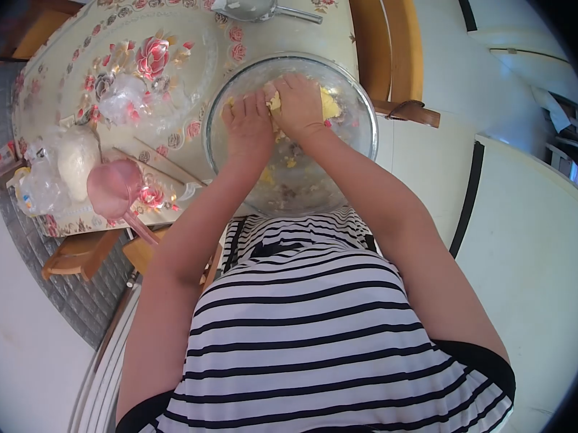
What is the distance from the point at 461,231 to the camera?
1.523m

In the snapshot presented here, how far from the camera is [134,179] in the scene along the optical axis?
0.442 metres

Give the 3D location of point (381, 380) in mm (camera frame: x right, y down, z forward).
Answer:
(66, 111, 111)

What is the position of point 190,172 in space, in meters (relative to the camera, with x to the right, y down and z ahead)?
(-0.232, -0.107, 0.481)

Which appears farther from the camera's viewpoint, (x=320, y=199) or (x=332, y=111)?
(x=320, y=199)

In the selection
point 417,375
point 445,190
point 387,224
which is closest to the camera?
point 417,375

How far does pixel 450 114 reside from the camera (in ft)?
3.710

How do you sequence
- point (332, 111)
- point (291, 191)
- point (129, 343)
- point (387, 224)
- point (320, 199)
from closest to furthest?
point (129, 343) < point (387, 224) < point (332, 111) < point (320, 199) < point (291, 191)

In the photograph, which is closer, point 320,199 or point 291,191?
point 320,199

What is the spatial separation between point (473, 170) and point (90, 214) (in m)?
2.282

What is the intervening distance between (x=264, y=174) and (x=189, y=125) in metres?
0.207

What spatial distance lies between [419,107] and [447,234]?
71.31 inches

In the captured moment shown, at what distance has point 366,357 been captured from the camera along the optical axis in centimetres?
13.5

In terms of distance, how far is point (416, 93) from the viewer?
0.934ft

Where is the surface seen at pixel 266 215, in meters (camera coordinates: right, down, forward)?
(-0.045, -0.001, 0.432)

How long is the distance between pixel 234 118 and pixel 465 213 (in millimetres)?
1955

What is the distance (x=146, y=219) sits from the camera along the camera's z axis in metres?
0.535

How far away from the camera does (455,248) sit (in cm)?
162.1

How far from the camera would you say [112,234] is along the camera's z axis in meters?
0.544

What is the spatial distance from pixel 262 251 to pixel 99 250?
0.552m

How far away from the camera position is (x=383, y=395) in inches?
4.34

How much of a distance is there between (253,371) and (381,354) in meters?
0.098

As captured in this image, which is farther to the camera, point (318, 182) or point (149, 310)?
point (318, 182)
